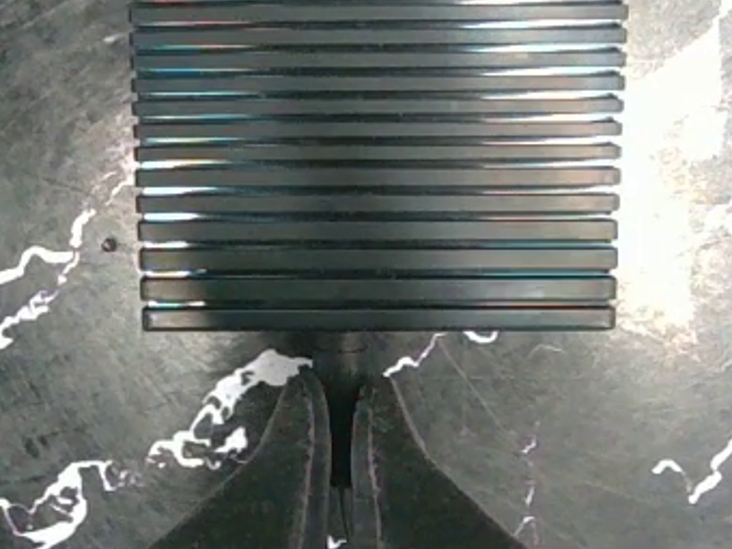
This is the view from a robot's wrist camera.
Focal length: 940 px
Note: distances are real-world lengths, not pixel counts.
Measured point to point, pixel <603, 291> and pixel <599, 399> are 1.6 inches apart.
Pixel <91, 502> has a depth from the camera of 6.5 inches.
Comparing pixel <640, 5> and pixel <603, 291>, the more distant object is pixel <640, 5>.
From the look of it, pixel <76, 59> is 5.9 inches from the camera.
